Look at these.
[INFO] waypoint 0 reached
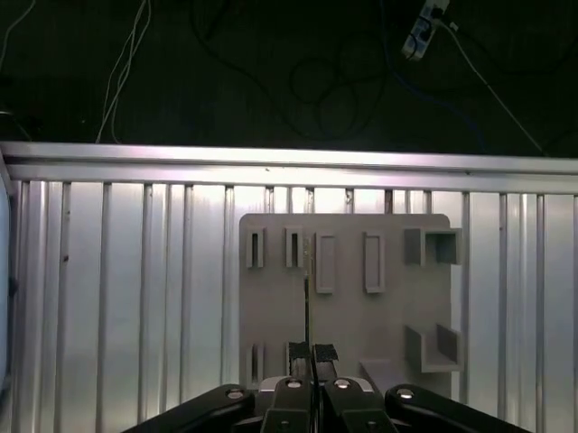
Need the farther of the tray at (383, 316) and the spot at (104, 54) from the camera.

The more distant is the spot at (104, 54).

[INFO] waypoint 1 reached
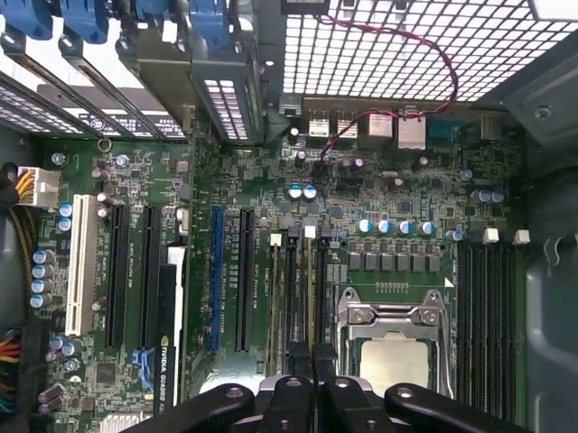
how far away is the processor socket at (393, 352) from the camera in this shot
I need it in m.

0.225 metres, roughly.

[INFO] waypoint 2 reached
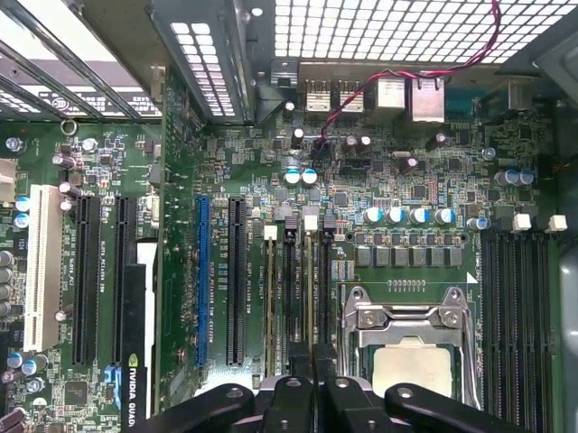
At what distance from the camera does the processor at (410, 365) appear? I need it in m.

Depth: 0.193 metres.

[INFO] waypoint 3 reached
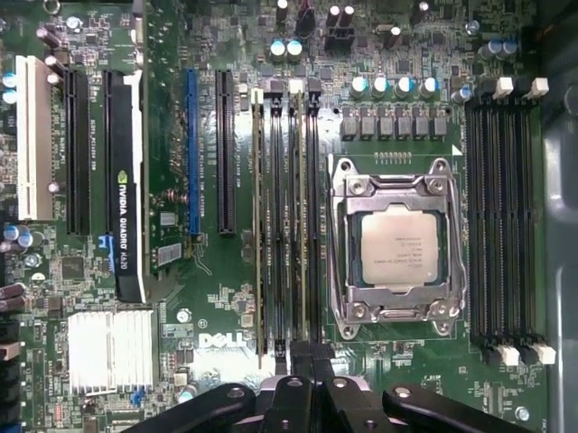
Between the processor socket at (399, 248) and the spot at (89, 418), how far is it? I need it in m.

Around 0.197 metres, point to point.

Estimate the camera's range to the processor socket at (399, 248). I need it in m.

Its depth is about 0.199 metres.

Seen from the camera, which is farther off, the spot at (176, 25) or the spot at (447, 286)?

I think the spot at (447, 286).

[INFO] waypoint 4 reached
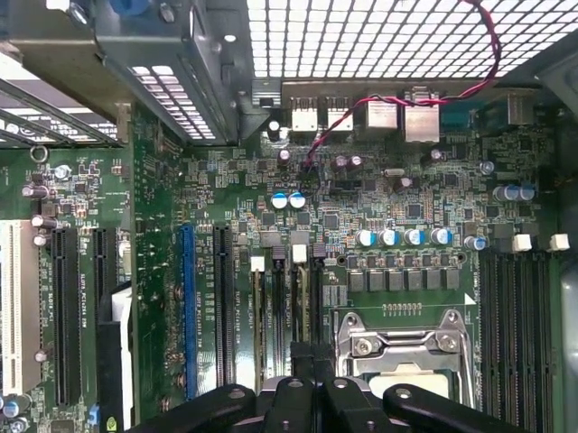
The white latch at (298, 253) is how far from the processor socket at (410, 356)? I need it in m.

~0.084 metres

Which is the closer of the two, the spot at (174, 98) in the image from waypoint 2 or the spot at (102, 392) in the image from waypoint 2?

It looks like the spot at (174, 98) in the image from waypoint 2 is nearer.

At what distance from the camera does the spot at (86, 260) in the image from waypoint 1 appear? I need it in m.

It's 0.217 metres away.

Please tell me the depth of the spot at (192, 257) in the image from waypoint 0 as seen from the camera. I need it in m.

I'd estimate 0.351 metres.

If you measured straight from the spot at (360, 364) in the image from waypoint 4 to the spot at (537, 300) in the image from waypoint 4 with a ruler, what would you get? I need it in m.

Just about 0.105 metres.

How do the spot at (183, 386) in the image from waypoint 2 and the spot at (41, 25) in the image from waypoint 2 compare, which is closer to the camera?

The spot at (41, 25) in the image from waypoint 2.

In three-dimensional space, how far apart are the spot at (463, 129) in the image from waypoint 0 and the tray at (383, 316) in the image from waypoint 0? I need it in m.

Around 1.081 metres, point to point.

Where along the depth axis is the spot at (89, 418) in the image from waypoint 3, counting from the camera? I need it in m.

0.198 metres or so.

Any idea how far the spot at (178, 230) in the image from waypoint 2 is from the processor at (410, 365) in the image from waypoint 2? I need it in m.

Roughly 0.142 metres.

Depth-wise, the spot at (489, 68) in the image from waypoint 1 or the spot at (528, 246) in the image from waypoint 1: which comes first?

The spot at (489, 68) in the image from waypoint 1 is the nearer one.

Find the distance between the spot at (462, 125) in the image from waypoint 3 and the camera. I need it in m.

Estimated at 0.208 metres.

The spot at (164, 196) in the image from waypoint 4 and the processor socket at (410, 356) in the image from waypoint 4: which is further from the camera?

That's the processor socket at (410, 356) in the image from waypoint 4.

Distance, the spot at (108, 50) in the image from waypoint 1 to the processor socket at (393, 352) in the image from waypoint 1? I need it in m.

0.219 metres or so.

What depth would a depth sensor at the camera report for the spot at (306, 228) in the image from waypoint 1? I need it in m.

About 0.217 metres from the camera.

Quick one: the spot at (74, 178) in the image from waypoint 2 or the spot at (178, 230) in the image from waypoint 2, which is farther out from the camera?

The spot at (74, 178) in the image from waypoint 2 is deeper.

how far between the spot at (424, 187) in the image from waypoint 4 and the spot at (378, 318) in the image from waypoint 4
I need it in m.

roughly 0.076 metres

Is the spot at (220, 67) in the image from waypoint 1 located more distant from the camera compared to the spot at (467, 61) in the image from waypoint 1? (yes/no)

no

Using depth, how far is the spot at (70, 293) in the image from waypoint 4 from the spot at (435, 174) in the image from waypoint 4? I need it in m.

About 0.203 metres.

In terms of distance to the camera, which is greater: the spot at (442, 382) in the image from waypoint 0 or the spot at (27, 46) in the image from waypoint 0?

The more distant is the spot at (27, 46) in the image from waypoint 0.

